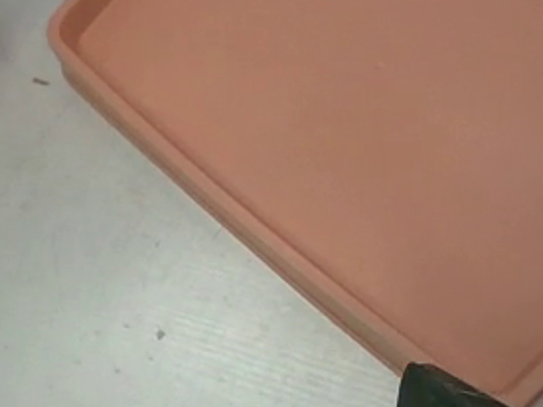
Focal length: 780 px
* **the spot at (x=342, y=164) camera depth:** 42.1 centimetres
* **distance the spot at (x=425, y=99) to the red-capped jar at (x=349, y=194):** not in the image
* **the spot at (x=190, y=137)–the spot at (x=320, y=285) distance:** 11.6 centimetres
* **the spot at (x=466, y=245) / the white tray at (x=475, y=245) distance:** white tray not visible
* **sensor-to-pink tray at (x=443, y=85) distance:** 42.8 centimetres
